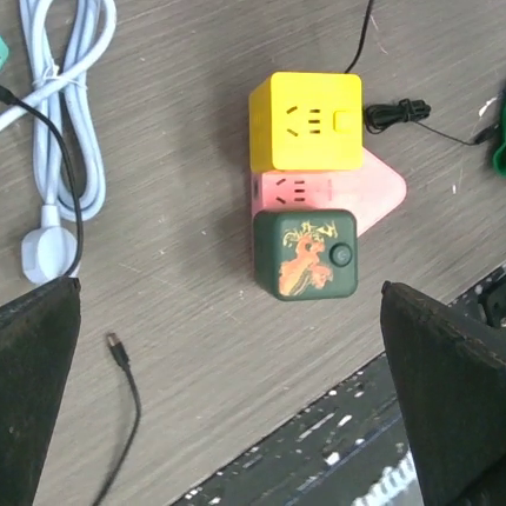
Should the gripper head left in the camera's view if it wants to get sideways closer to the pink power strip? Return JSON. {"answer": "no"}
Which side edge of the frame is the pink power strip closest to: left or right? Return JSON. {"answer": "right"}
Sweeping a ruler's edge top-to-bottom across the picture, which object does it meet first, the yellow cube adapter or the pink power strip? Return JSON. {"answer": "the yellow cube adapter"}
